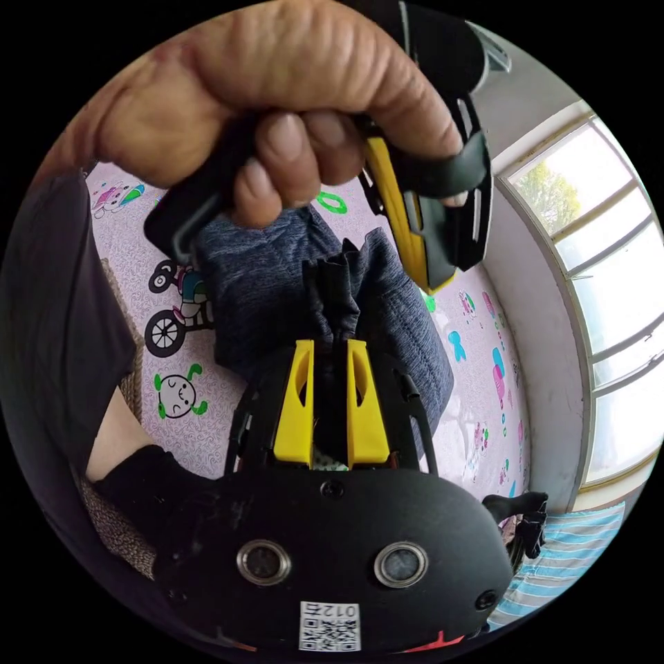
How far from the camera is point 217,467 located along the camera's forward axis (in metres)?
0.216

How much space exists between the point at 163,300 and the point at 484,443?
1.071 meters

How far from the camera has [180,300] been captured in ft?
0.848

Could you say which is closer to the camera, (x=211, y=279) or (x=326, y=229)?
(x=211, y=279)

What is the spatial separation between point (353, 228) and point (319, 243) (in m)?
0.253

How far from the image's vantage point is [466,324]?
0.733 m

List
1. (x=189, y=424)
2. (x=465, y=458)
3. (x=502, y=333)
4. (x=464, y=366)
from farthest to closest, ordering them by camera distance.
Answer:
(x=502, y=333)
(x=464, y=366)
(x=465, y=458)
(x=189, y=424)

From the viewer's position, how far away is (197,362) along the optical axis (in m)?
0.252

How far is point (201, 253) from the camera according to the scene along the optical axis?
25.1cm

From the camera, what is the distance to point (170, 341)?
9.32 inches

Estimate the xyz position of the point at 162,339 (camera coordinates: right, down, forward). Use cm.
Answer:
(-26.7, 0.3, 23.0)

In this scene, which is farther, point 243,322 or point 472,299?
point 472,299

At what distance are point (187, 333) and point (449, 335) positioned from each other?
0.745 m

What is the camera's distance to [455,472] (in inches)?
17.51

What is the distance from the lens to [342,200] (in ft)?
1.839

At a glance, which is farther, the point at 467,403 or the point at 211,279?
the point at 467,403

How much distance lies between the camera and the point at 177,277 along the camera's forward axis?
0.263 meters

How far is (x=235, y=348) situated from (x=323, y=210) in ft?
1.557

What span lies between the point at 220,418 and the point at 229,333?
131mm

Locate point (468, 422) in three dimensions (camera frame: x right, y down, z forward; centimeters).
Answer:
(47.2, 29.6, 54.2)

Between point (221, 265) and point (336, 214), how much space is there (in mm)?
416

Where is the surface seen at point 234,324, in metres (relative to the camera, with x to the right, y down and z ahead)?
(-0.130, -0.018, 0.232)

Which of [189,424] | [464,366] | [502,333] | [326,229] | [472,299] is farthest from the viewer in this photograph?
[502,333]
